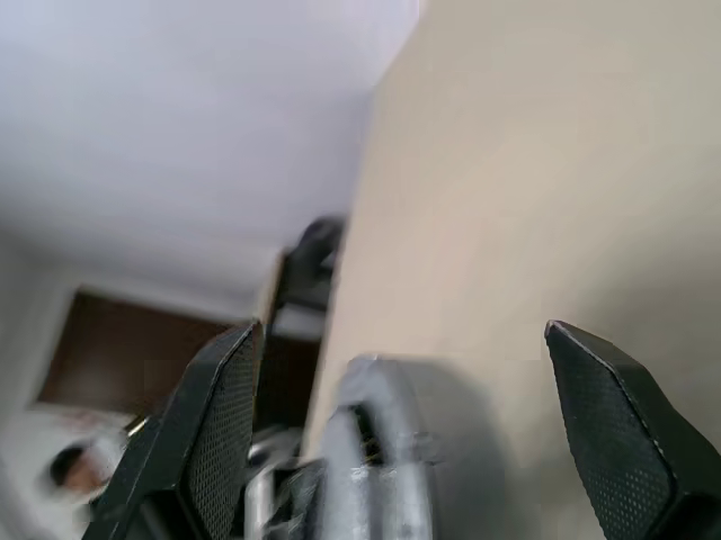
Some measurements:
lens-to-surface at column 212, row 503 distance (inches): 3
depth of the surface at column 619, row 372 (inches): 3
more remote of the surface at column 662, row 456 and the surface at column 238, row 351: surface at column 238, row 351
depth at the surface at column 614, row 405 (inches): 3
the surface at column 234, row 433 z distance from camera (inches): 3
